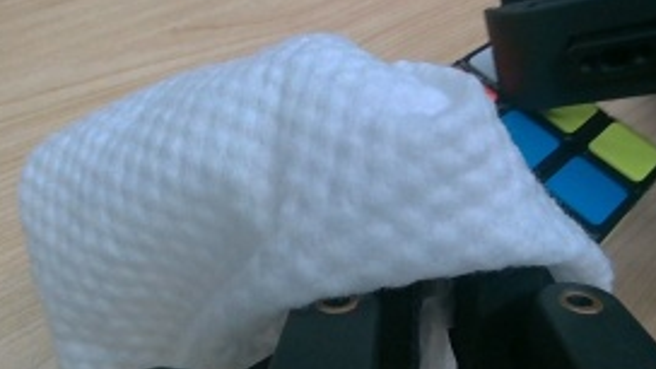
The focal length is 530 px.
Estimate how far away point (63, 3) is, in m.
0.21
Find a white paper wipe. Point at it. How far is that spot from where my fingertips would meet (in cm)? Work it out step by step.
Where the fingertips would meet: at (423, 237), depth ≈ 11.4 cm
White paper wipe: at (305, 174), depth ≈ 7.4 cm
Forward = object depth - fingertip depth = 7.4 - 11.4 = -4.0 cm
Right of the fingertips ≈ -2.0 cm
Down from the fingertips ≈ -1.1 cm
Straight-line distance = sqrt(forward^2 + right^2 + down^2) = sqrt((-4.0)^2 + (-2.0)^2 + (-1.1)^2) = 4.6 cm
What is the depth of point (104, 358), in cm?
9.8
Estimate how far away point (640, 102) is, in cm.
22.6
